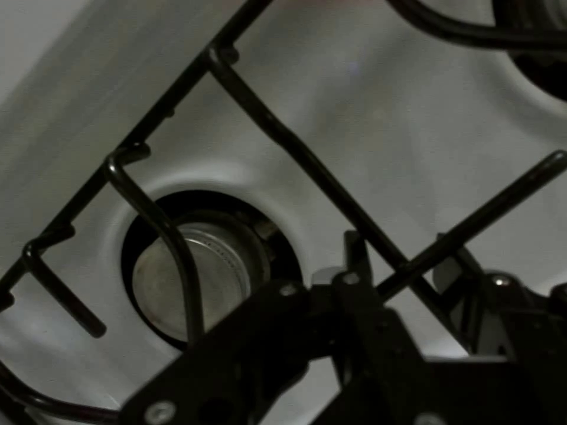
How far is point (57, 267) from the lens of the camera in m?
0.25

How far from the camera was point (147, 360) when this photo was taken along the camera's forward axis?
0.847ft

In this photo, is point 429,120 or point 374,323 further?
point 429,120

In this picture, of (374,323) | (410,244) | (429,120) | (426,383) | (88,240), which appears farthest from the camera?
(88,240)

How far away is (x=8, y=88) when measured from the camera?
19.8cm

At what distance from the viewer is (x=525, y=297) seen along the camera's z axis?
0.11 meters

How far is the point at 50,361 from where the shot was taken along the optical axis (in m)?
0.26

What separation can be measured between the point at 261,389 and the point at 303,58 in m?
0.14

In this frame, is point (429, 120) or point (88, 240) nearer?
point (429, 120)

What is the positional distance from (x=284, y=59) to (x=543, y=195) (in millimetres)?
130

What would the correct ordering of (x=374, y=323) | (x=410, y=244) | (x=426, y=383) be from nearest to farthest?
(x=426, y=383) < (x=374, y=323) < (x=410, y=244)

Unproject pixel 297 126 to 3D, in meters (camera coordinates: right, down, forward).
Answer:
(0.007, -0.040, 0.199)

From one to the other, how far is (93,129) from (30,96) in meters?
0.03

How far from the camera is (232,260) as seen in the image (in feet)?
0.72

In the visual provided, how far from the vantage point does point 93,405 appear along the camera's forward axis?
266 mm

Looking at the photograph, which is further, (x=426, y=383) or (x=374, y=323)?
(x=374, y=323)

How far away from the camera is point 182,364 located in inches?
3.67

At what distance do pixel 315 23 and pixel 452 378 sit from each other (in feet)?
0.49

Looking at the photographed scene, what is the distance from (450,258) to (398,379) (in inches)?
3.12

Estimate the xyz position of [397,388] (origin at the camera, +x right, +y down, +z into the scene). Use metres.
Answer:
(0.020, 0.031, 0.075)

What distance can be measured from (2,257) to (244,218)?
13.5cm

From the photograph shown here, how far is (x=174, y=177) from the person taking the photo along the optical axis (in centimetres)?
22.2

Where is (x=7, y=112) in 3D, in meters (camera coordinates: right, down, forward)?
(-0.121, -0.044, 0.204)
